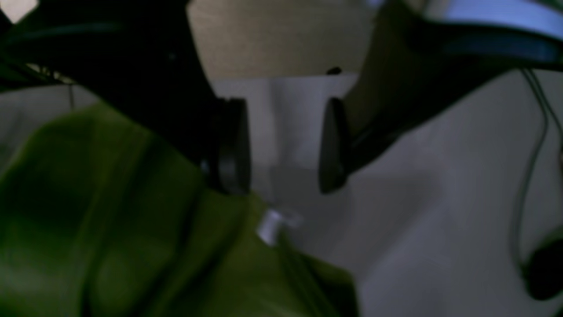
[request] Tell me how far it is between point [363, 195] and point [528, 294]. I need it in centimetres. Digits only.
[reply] 24.1
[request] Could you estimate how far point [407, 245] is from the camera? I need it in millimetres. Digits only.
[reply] 206
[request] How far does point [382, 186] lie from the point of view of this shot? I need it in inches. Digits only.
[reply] 8.0
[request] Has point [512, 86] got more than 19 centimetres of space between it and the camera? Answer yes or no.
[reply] Yes.
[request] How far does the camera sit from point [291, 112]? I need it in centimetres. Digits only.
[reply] 18.7
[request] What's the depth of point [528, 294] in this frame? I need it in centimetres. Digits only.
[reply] 24.5
